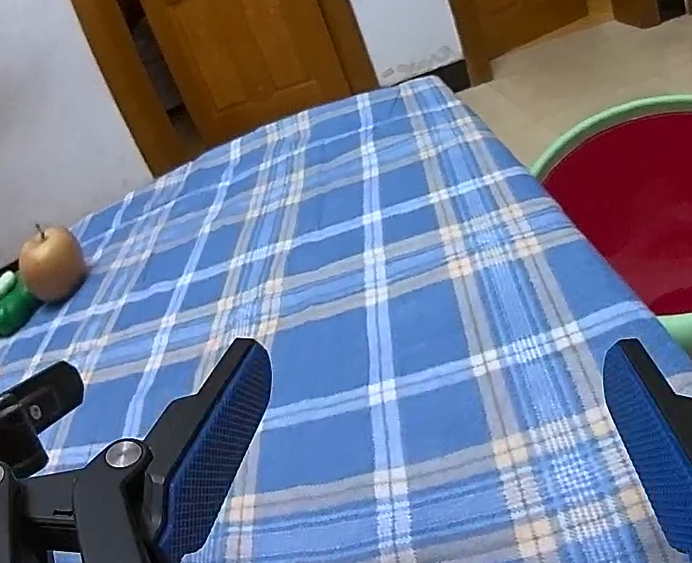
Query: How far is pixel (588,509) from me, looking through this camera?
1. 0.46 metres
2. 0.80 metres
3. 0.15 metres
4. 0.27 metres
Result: 3.
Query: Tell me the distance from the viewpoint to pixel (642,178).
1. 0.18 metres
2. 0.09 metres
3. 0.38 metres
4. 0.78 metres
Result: 3.
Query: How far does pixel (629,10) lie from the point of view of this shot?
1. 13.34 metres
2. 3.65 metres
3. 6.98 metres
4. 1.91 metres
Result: 4.
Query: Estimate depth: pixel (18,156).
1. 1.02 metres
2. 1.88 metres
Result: 2.
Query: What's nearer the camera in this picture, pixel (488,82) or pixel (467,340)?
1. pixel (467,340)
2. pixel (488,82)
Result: 1.
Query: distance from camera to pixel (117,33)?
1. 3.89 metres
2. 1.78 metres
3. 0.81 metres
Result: 2.
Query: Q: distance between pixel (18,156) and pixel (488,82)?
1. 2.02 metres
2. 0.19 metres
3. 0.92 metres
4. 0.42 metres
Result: 1.
